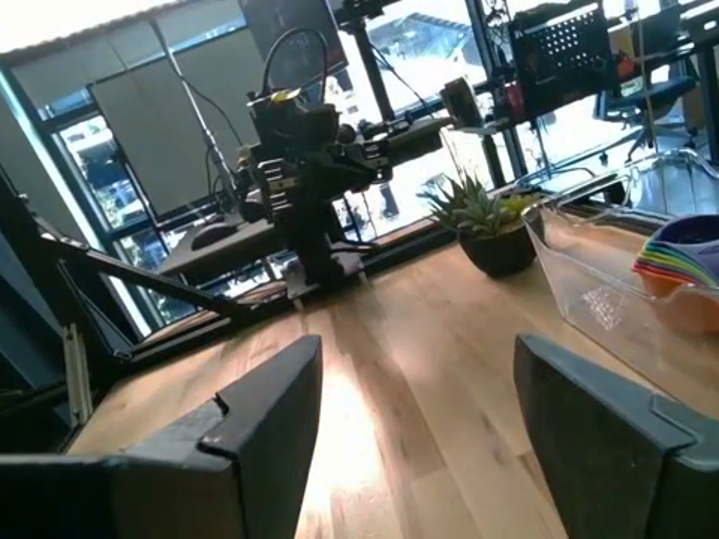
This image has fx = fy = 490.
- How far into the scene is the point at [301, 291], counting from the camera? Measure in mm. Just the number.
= 740
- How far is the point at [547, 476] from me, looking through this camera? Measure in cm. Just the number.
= 9.0
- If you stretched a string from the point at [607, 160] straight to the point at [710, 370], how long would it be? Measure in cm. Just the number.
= 380.8
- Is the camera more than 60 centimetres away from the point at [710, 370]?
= No.
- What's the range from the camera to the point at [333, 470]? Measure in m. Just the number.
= 0.380
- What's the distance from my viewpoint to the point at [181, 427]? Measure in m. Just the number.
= 0.065
